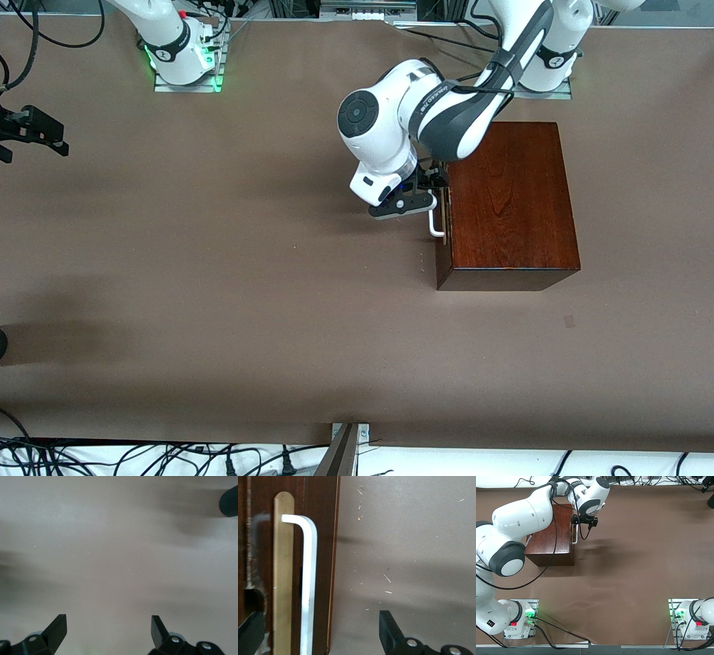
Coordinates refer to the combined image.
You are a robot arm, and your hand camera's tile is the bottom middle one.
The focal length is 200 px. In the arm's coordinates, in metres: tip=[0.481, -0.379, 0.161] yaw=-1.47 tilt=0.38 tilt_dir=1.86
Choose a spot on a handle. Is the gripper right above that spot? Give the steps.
Handle: at (307, 582)
Spot straight below the gripper: (366, 565)
Offset right in the image ≈ -0.018 m
Offset up in the image ≈ 0.026 m (measured in the arm's xy plane; from this camera angle, the point appears below the landing spot)
Image right, in the arm's axes = (cos(yaw), sin(yaw)) = (cos(-1.47), sin(-1.47)) = (0.101, -0.995)
Image up, in the arm's axes = (-sin(yaw), cos(yaw)) = (0.995, 0.101)
Move = offset right · image right + offset up · image up = -0.018 · (0.101, -0.995) + 0.026 · (0.995, 0.101) = (0.024, 0.021) m
New position = tip + move = (0.481, -0.379) + (0.024, 0.021) = (0.505, -0.358) m
Distance to move = √(0.024² + 0.021²) = 0.032 m
Lined up (within 0.02 m)? 0.032 ≥ 0.02, so no
